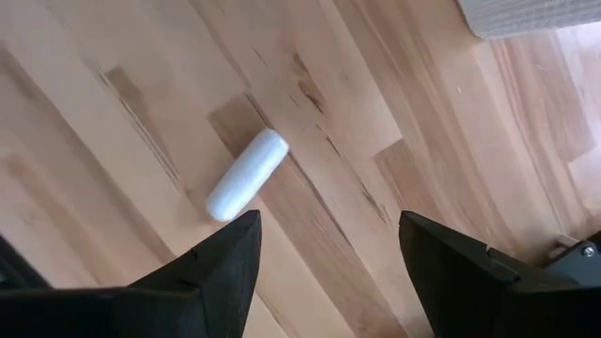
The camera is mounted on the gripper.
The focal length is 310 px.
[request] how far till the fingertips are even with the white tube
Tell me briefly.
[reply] Around 11.8 cm to go.
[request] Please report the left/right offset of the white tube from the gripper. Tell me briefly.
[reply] Roughly 5.6 cm to the left.
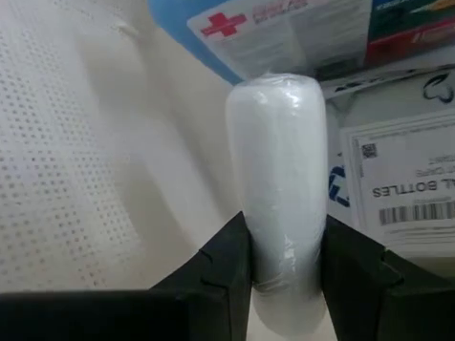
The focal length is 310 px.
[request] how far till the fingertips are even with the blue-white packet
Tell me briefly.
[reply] Around 5.4 cm to go.
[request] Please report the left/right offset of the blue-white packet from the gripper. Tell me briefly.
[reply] Roughly 2.1 cm to the right.
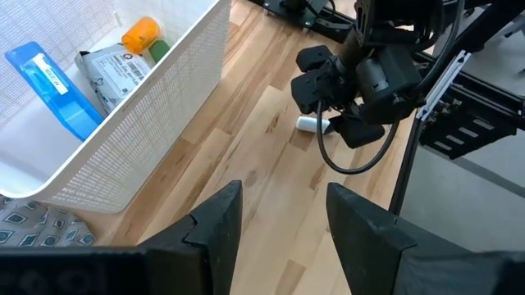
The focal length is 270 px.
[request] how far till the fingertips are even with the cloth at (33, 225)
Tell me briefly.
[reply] Around 21.8 cm to go.
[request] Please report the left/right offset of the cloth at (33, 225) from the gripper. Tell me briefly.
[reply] Roughly 34.2 cm to the left.
